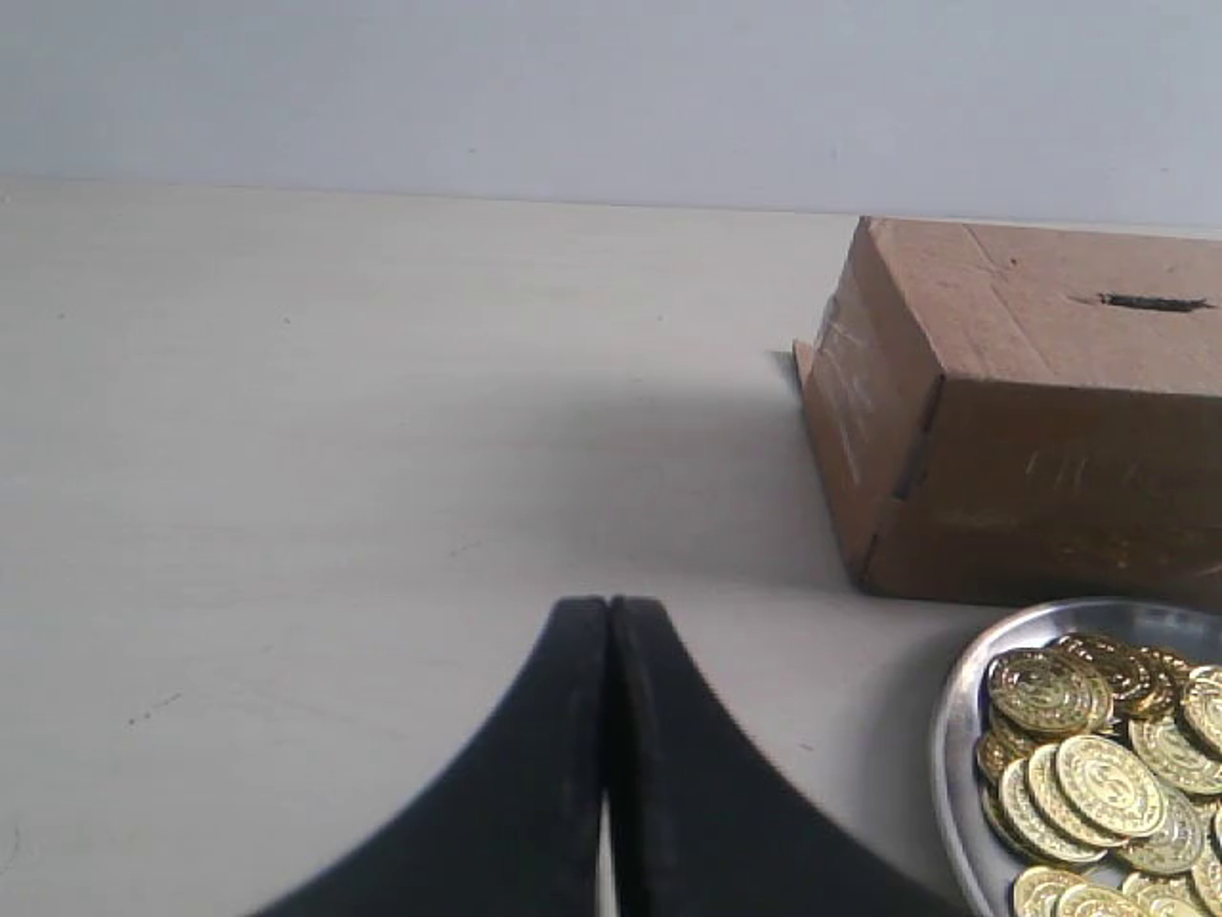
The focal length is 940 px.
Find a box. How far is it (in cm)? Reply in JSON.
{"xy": [1012, 386], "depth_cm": 31.2}
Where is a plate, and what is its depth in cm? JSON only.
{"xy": [986, 868], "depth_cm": 27.7}
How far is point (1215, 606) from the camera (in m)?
0.37
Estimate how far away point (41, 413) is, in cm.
42.4
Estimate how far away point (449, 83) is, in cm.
61.3
